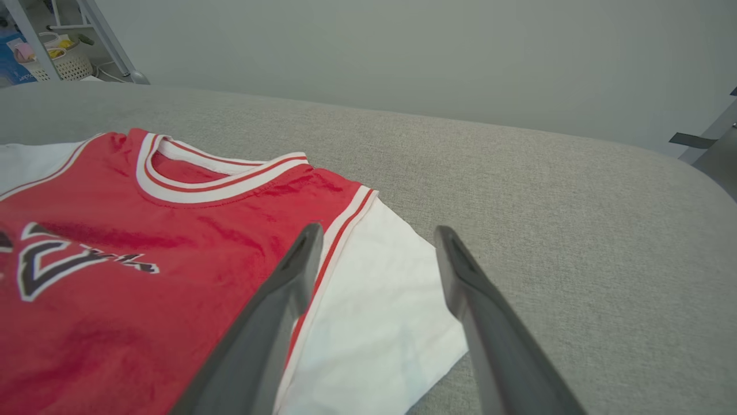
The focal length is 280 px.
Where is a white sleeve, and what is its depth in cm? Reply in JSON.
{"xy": [384, 343], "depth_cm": 16.1}
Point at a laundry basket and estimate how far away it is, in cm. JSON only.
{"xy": [72, 64], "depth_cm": 106.9}
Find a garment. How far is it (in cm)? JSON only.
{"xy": [152, 226], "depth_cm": 20.9}
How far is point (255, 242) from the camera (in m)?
0.195
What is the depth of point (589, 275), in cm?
19.5
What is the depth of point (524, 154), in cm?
28.6
